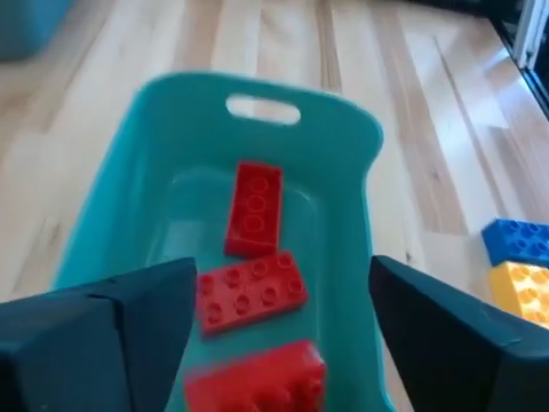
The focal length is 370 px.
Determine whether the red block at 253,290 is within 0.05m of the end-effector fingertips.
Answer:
No.
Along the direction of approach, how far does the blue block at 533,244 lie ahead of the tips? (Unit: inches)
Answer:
Around 5.9in.
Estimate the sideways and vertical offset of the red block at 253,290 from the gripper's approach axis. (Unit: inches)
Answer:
Left: 0.4in / down: 2.4in.
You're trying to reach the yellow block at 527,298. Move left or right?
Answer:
Right.
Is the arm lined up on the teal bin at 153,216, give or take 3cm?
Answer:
No.
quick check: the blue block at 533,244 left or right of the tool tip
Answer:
Right.
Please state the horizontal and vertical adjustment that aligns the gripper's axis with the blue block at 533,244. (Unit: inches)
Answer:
Right: 7.8in / down: 2.4in.
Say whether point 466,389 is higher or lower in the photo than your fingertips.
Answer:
Lower.
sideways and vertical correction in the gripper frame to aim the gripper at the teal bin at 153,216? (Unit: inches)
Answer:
Left: 2.9in / down: 1.2in.
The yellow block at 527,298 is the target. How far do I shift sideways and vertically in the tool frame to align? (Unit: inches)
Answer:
Right: 6.8in / down: 3.3in.
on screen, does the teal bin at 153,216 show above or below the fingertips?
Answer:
Above.
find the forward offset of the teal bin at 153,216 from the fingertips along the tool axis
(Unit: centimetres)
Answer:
Around 12.8cm.
